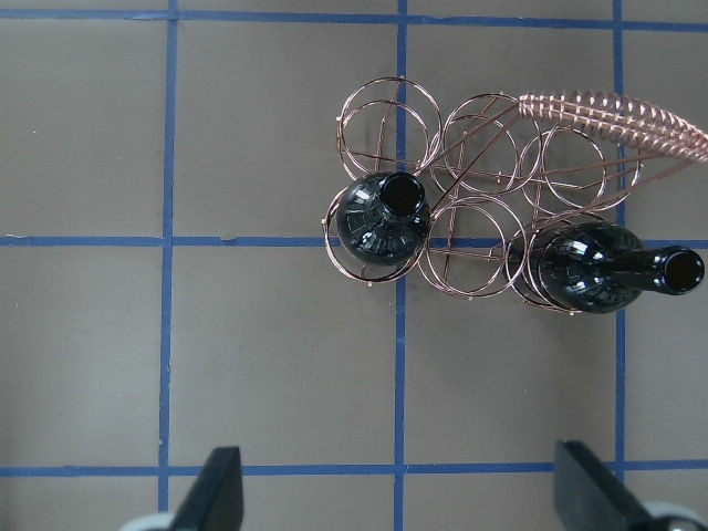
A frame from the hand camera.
Q1. What distance separates the spot at (92, 282) from the camera?
A) 0.53 m B) 1.12 m
A1. A

Q2. How far does the camera sit from the spot at (436, 381)?
A) 0.54 m B) 1.37 m C) 0.86 m D) 0.34 m
A2. A

Q3. The spot at (508, 73) is how far from the camera?
A) 0.55 m B) 0.95 m
A3. A

